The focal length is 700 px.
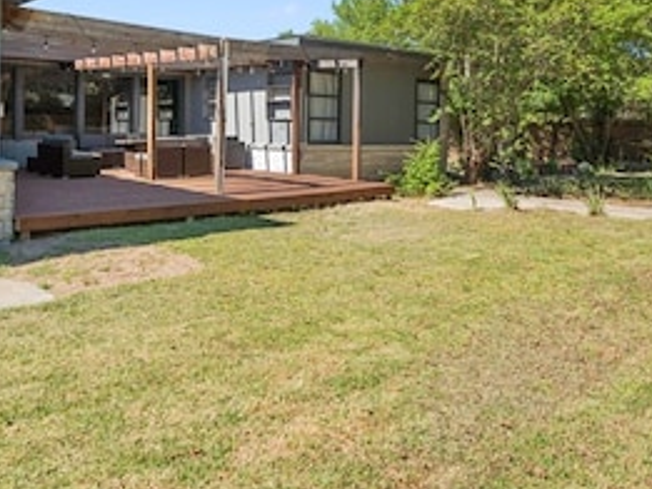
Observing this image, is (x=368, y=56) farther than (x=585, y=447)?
Yes

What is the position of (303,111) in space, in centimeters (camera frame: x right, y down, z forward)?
(-43, -271, 1366)

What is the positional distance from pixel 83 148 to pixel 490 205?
10.0m

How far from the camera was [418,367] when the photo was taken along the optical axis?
13.7ft

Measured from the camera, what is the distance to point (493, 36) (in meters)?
12.3

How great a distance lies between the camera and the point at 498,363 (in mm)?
4290

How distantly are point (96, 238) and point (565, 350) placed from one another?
5.36 meters

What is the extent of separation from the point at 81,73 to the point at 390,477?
16.0 meters

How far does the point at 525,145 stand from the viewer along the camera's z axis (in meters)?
14.3

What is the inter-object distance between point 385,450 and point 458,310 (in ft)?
7.66

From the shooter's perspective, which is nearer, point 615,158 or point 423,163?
point 423,163

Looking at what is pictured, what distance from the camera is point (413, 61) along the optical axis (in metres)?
14.2

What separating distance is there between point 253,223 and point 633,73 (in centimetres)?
902

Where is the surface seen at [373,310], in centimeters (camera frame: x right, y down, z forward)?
(36, 46, 533)

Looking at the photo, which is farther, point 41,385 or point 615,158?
point 615,158

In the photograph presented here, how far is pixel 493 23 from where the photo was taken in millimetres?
12216

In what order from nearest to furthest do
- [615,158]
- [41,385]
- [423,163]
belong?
[41,385], [423,163], [615,158]

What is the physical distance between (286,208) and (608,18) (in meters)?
6.57

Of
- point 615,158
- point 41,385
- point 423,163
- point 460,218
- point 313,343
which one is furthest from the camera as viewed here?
point 615,158

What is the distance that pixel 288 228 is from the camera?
29.6ft

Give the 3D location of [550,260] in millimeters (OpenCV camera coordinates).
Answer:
(2323, 129, 7200)

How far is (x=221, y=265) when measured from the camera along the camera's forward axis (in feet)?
21.9

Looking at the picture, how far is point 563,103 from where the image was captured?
57.9ft
